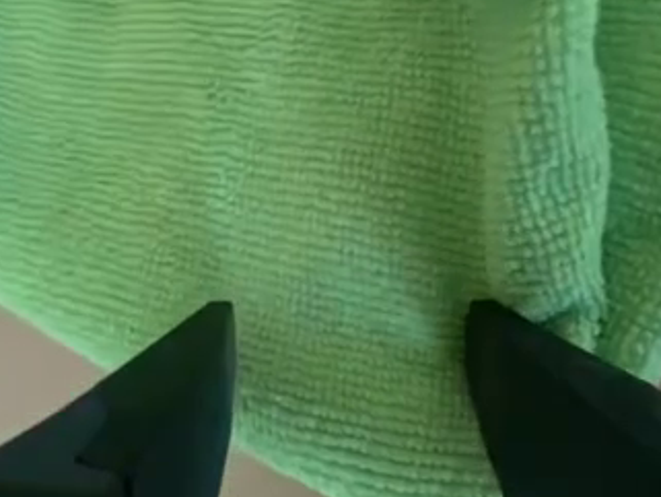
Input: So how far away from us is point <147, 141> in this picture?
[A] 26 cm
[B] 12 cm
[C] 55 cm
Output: [B] 12 cm
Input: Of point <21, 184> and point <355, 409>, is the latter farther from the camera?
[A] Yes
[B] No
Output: [B] No
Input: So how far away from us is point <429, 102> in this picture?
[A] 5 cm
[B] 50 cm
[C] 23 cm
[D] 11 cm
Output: [D] 11 cm
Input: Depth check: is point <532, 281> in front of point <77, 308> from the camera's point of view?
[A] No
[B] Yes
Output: [B] Yes
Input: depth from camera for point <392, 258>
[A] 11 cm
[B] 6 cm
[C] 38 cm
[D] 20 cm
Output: [A] 11 cm
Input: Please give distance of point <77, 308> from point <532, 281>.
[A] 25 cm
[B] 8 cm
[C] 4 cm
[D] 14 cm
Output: [B] 8 cm
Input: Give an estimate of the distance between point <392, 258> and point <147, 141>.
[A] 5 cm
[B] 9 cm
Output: [A] 5 cm
